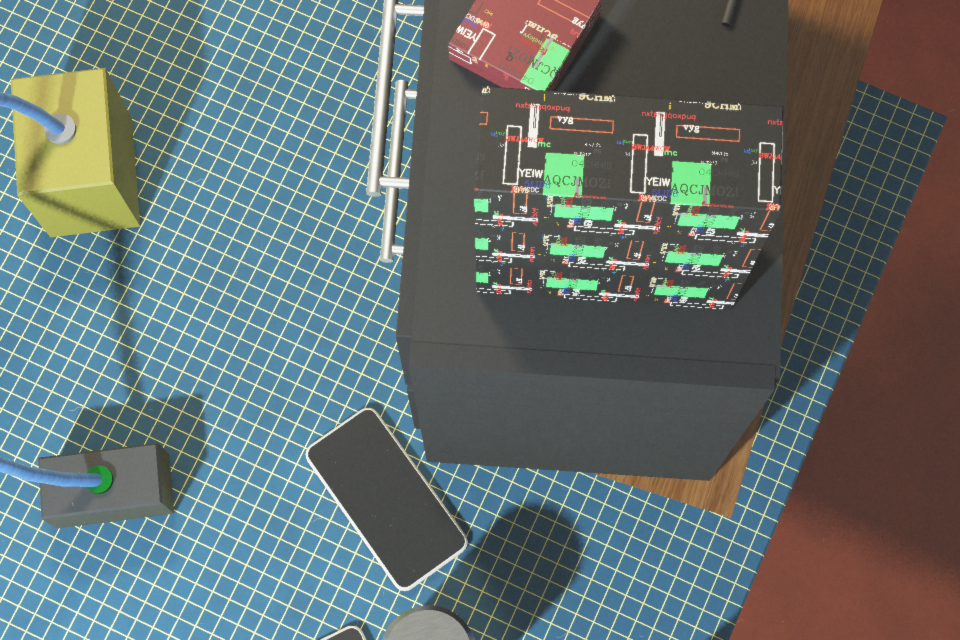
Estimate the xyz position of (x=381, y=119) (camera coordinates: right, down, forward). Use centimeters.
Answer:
(-7.2, -14.7, 124.8)

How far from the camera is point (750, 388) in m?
1.108

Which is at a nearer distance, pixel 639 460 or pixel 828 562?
pixel 639 460

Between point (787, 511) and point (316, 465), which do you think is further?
point (787, 511)

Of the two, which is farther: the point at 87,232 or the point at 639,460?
the point at 87,232

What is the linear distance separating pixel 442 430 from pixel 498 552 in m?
0.162

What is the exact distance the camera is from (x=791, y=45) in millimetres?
1539

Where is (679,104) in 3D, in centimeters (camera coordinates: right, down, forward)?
(11.1, -12.0, 94.6)

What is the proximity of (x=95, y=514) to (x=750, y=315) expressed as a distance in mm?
581

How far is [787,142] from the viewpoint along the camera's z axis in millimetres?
1514

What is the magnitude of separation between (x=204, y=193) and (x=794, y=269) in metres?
0.523

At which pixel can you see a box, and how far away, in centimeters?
(623, 196), 93.2 centimeters

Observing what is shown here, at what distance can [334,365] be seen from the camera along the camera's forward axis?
57.56 inches

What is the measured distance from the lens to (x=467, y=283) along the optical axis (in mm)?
1127

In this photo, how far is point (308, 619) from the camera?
4.608ft

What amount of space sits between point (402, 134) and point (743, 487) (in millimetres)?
413

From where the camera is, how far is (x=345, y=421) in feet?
4.729

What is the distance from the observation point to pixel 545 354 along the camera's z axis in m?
1.113
